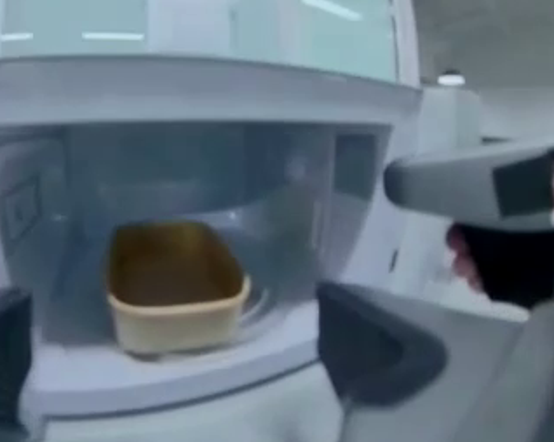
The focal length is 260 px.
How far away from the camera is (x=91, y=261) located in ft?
0.909

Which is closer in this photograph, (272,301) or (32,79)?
(32,79)

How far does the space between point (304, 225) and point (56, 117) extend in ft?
0.917

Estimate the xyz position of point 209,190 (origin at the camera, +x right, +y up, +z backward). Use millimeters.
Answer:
(-106, 48, -418)

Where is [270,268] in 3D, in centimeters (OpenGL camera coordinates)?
(-0.6, -5.9, -34.0)

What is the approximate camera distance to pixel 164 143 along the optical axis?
349 mm

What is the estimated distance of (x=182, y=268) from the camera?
28.1 cm

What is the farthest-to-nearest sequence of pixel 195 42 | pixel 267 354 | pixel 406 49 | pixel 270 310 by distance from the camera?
pixel 406 49 → pixel 195 42 → pixel 270 310 → pixel 267 354

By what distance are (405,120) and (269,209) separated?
0.218 meters

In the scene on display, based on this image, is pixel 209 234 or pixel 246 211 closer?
pixel 209 234

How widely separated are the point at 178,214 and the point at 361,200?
27.4 cm

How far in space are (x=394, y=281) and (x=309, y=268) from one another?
9.4 centimetres

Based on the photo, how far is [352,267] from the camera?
0.278 meters

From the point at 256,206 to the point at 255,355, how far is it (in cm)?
24.0

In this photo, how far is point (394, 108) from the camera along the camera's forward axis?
20.0cm

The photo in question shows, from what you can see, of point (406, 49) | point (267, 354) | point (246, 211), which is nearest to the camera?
point (267, 354)

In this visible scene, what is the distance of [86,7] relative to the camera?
1.657 feet

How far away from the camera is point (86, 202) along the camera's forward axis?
12.14 inches

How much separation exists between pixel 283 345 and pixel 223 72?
8.36 inches

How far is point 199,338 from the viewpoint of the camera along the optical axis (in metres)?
0.183

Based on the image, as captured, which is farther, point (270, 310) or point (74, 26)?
point (74, 26)

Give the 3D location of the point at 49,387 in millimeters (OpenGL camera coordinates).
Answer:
(-138, -127, -128)

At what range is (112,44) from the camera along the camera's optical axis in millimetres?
603
